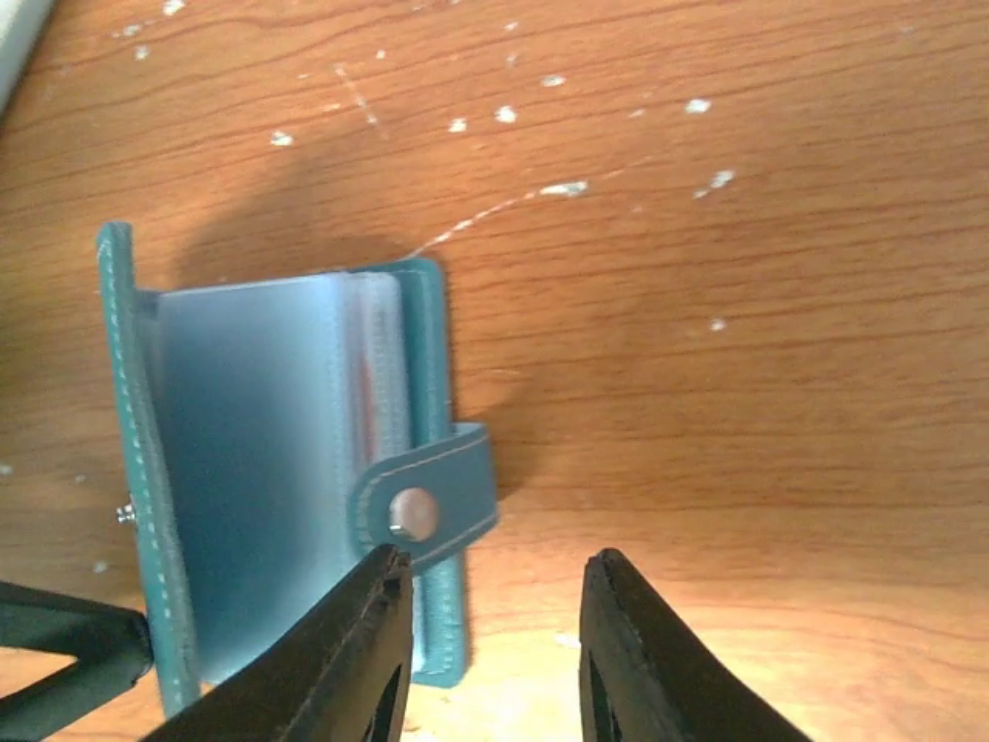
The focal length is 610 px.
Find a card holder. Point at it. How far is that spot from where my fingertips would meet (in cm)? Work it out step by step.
Where the fingertips would meet: pixel (503, 574), depth ≈ 9.6 cm
Card holder: pixel (249, 524), depth ≈ 13.9 cm
Ahead = object depth − fingertip depth = 13.9 − 9.6 = 4.3 cm
Right of the fingertips ≈ -5.8 cm
Down from the fingertips ≈ 0.4 cm
Distance = √(ahead² + right² + down²) = √(4.3² + (-5.8)² + 0.4²) = 7.2 cm
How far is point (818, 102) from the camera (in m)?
0.129
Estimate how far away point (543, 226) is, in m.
0.145
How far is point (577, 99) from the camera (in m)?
0.144
